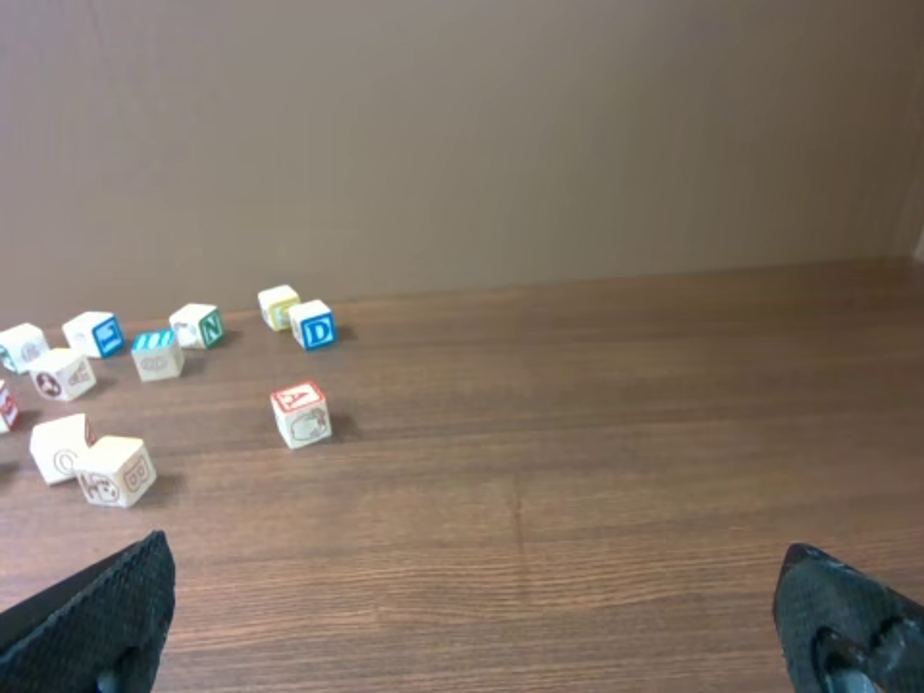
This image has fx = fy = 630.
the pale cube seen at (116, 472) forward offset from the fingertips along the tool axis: 23.0cm
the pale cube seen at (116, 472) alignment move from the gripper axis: left: 21.4cm / down: 15.0cm
